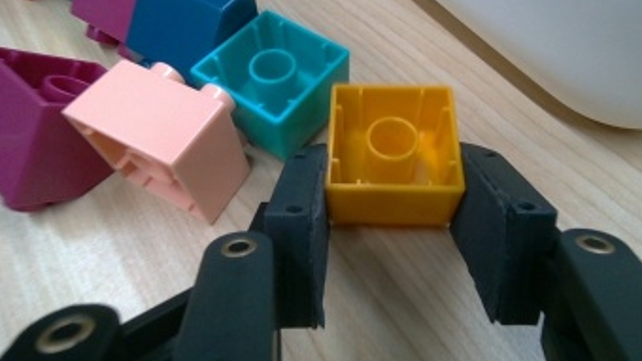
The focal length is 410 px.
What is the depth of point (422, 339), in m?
0.097
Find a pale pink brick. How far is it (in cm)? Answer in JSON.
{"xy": [159, 135], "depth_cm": 9.0}
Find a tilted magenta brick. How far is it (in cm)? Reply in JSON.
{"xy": [21, 123], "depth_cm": 9.8}
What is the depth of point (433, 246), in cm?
10.9
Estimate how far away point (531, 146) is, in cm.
12.7
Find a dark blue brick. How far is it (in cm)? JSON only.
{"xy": [187, 10], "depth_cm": 11.6}
